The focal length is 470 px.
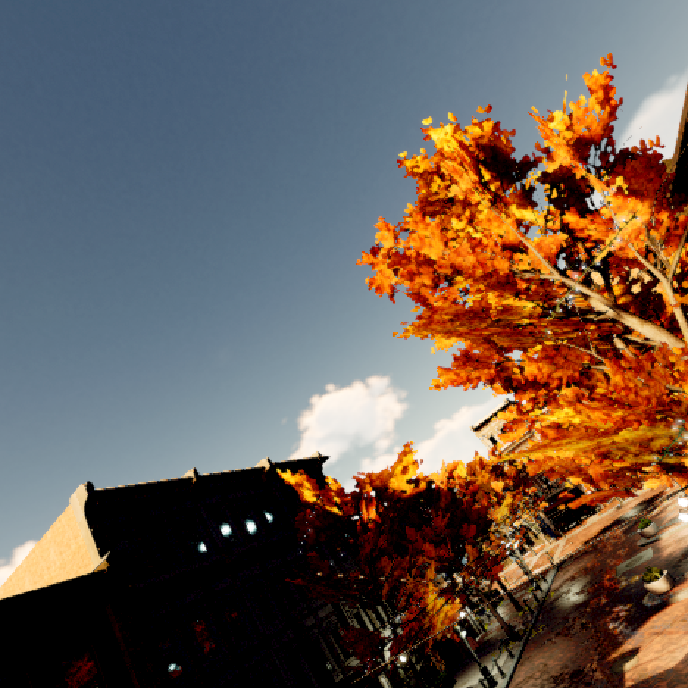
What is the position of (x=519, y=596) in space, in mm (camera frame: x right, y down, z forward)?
(12712, 18374, 32963)

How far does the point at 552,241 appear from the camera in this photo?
20.8 feet

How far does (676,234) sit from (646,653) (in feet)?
50.6

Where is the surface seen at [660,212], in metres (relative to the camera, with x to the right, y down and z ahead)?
(3.49, -1.41, 5.53)

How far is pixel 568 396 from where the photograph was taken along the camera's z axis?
689 centimetres

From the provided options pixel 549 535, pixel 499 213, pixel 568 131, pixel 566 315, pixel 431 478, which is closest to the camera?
pixel 568 131

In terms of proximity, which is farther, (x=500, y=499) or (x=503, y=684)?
(x=500, y=499)

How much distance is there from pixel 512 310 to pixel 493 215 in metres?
1.33

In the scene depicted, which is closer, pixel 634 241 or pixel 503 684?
pixel 634 241

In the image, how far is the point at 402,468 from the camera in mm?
18940

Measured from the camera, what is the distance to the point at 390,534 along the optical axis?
18.6 meters

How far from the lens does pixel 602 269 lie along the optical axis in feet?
22.5

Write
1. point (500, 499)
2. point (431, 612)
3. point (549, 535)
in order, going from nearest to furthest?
point (431, 612) → point (500, 499) → point (549, 535)

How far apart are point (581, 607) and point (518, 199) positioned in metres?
23.7

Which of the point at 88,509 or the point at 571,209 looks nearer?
the point at 571,209

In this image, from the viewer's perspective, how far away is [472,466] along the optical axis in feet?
119

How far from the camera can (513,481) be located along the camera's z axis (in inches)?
1924

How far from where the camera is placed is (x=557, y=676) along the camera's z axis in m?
16.8

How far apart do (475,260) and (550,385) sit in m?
2.14

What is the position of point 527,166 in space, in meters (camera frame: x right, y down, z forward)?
(2.39, -2.28, 6.55)

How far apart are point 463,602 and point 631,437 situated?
2348 cm

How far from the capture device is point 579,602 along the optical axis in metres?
23.7

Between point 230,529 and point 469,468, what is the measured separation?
21422 millimetres
